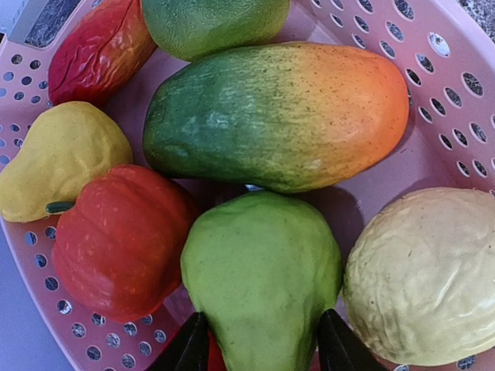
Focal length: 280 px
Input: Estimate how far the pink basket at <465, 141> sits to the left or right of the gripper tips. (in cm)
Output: For the pink basket at <465, 141>: 7.6cm to the right.
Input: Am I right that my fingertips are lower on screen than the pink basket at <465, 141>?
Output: Yes.
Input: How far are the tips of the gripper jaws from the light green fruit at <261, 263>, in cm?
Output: Around 2.7cm, I'd say.
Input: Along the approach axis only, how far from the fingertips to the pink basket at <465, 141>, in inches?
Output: About 0.9in, forward only.
